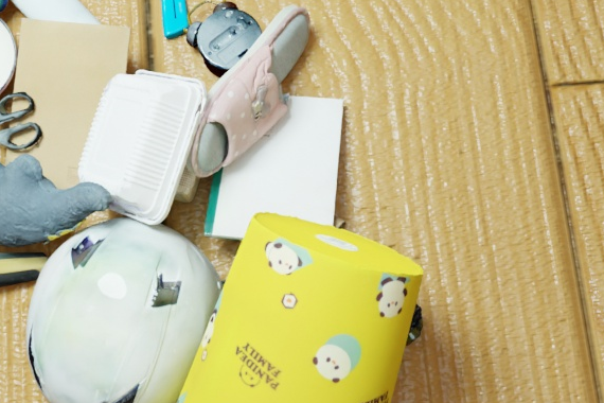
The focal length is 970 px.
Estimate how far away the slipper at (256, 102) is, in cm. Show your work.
Edges: (309, 34), (190, 164)
True size across the view ≈ 21.3 cm
Apparent size = √((309 − 190)² + (164 − 34)²) = 176 px
Distance = focal length × true size / apparent size = 970 × 21.3 / 176 = 117.4 cm
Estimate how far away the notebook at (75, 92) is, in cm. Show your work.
Edges: (68, 23), (68, 187)
True size across the view ≈ 20.5 cm
Apparent size = 187 − 23 = 164 px
Distance = focal length × true size / apparent size = 970 × 20.5 / 164 = 121.2 cm
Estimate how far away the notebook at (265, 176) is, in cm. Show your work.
Edges: (204, 233), (342, 100)
True size across the view ≈ 23.3 cm
Apparent size = √((342 − 204)² + (233 − 100)²) = 192 px
Distance = focal length × true size / apparent size = 970 × 23.3 / 192 = 117.7 cm
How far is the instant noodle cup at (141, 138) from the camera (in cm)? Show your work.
Edges: (164, 73), (116, 211)
True size across the view ≈ 16.9 cm
Apparent size = √((164 − 116)² + (211 − 73)²) = 146 px
Distance = focal length × true size / apparent size = 970 × 16.9 / 146 = 112.3 cm
